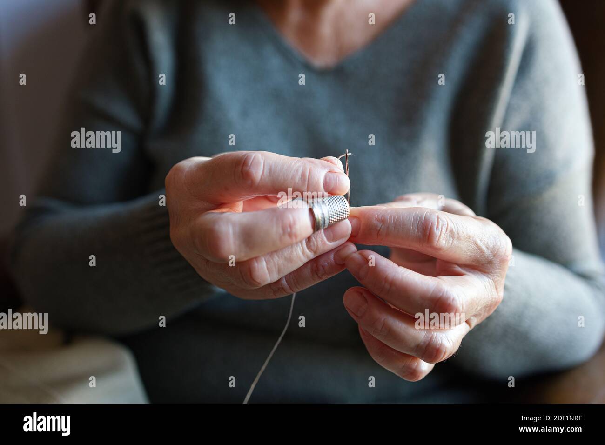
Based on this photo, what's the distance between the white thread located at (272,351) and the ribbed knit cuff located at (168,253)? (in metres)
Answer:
0.108 metres or so.
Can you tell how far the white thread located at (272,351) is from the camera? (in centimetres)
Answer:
The white thread located at (272,351) sits about 43.9 centimetres away.
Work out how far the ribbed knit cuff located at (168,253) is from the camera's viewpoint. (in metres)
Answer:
Looks like 0.387 metres.
